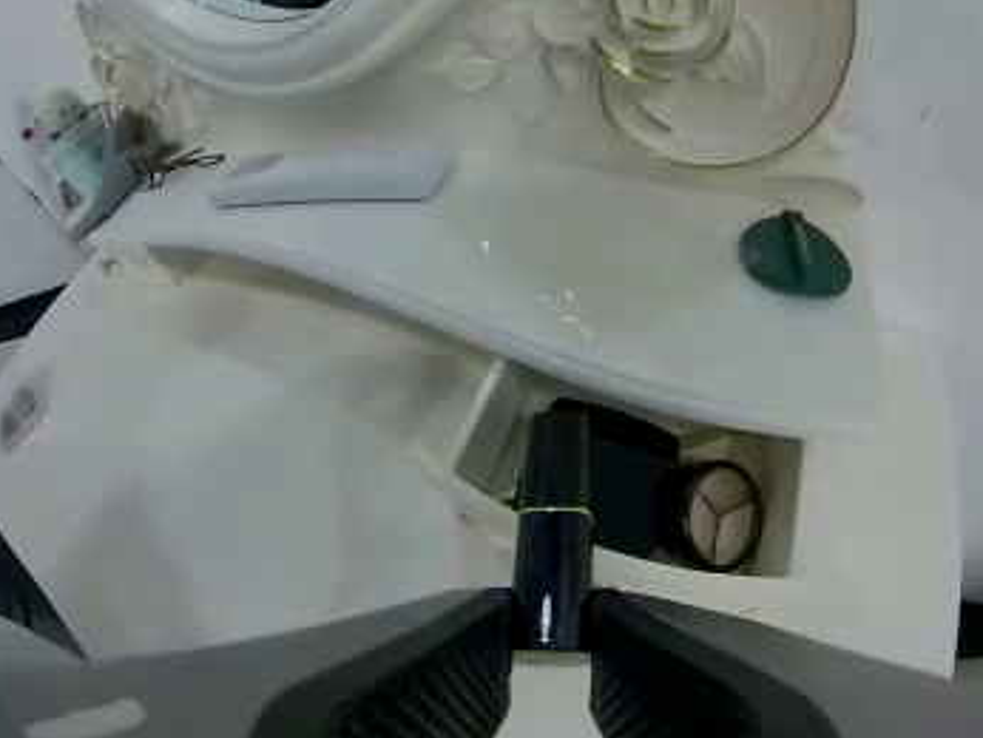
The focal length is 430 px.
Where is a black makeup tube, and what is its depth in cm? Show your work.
Position in the image: (552, 535)
Edges: (517, 526), (594, 529)
Apparent size = sqrt((594 - 517)^2 + (529 - 526)^2) = 77 px
Physical size ≈ 2.1 cm
Depth = focal length * physical size / apparent size = 430 * 2.1 / 77 = 11.7 cm
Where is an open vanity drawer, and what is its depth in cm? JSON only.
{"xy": [475, 438], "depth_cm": 18.0}
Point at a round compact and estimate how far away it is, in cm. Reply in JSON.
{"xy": [720, 512], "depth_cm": 18.1}
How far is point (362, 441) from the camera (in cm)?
25.5
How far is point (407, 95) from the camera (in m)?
0.228
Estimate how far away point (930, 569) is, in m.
0.188
